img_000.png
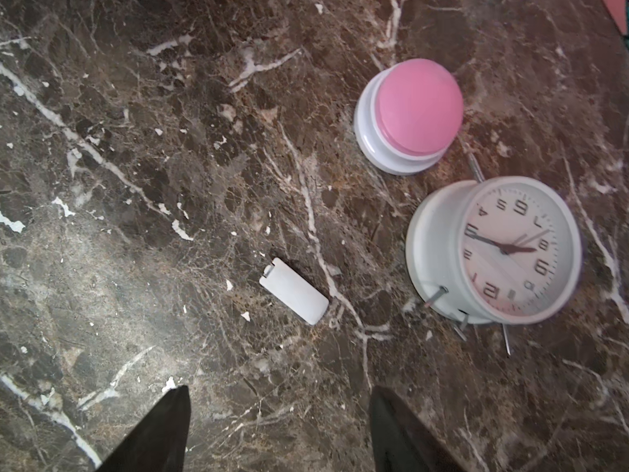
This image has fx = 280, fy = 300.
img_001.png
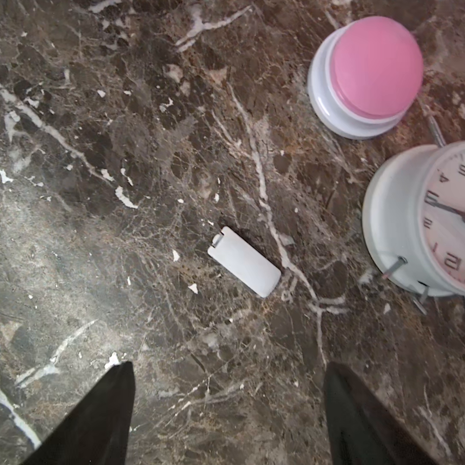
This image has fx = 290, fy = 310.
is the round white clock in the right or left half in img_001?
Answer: Right.
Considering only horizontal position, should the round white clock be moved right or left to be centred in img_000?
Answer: Left.
